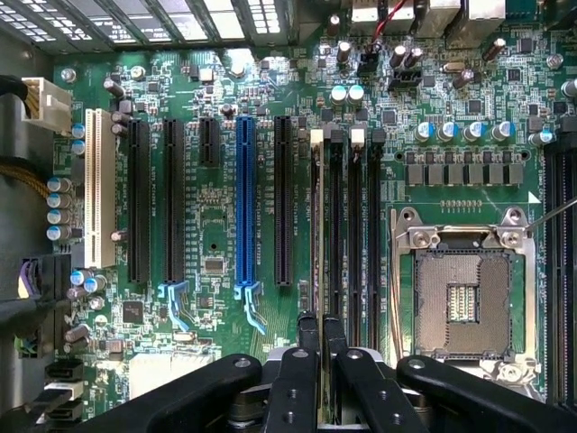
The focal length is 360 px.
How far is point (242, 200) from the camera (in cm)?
19.2
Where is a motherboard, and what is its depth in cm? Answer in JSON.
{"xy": [259, 185], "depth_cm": 19.7}
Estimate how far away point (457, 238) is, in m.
0.189
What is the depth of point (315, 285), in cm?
19.3
